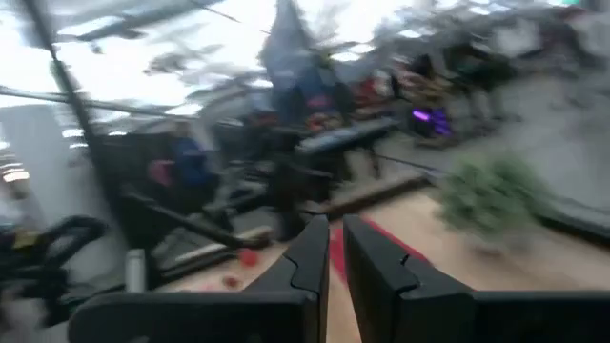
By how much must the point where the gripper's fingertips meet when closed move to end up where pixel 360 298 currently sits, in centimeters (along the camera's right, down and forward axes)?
(0.5, 1.8, -2.0)

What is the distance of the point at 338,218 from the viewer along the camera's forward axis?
785mm

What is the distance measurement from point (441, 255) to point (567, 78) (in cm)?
432.2

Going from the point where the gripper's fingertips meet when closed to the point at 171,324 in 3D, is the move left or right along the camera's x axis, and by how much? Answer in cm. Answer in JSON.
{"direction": "left", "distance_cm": 2.6}

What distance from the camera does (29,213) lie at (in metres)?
3.167

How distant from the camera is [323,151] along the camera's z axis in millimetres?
1210

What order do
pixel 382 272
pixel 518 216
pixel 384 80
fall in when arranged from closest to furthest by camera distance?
pixel 382 272 → pixel 518 216 → pixel 384 80

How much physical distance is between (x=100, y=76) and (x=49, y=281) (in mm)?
4064

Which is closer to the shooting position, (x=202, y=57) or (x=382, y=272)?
(x=382, y=272)

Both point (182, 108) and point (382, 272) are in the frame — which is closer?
point (382, 272)

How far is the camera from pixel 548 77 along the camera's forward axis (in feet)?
12.198

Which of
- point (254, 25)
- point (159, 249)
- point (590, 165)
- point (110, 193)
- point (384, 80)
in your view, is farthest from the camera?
point (384, 80)

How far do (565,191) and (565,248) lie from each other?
2.626 m

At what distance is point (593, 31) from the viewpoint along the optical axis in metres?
3.237

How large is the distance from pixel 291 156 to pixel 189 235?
1.227 feet

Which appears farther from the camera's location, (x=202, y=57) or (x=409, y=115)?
(x=409, y=115)

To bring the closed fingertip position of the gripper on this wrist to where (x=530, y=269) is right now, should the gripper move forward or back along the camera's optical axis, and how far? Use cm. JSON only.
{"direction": "forward", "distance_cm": 27.8}

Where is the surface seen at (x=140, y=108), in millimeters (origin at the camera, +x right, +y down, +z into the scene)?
(-2186, -857, 4070)

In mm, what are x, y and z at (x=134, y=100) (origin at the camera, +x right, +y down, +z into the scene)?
(-2247, -951, 4041)

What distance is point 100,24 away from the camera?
371.1 cm

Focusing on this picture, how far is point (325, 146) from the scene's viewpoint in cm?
121.2

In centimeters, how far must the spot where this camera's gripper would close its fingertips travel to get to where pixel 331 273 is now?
46.5

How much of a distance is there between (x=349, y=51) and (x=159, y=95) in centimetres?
267.3

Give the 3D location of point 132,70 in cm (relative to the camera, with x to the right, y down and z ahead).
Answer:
(-225.8, -133.7, 398.9)

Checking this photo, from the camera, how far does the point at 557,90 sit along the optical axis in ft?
11.996

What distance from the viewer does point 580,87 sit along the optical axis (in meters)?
3.437

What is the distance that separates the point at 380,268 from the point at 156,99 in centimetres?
461.9
